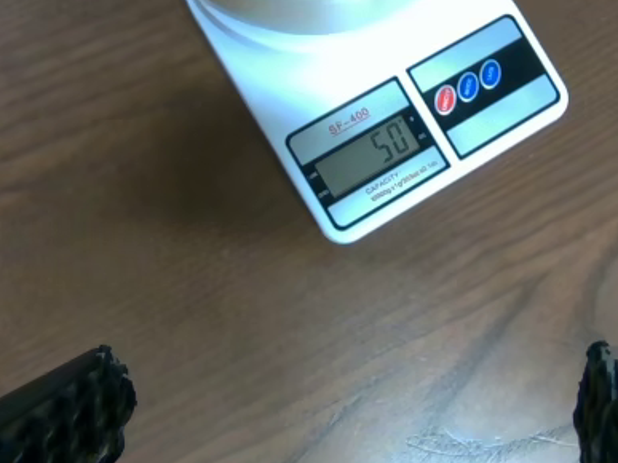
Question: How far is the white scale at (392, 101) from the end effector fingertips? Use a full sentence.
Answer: From the end effector fingertips to the white scale at (392, 101) it is 19.7cm.

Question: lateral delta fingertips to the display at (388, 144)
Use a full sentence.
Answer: To line the gripper up with the display at (388, 144), it needs to move 1.6cm right.

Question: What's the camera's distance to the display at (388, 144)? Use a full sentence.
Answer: From the viewpoint of this photo, the display at (388, 144) is 26.9cm away.

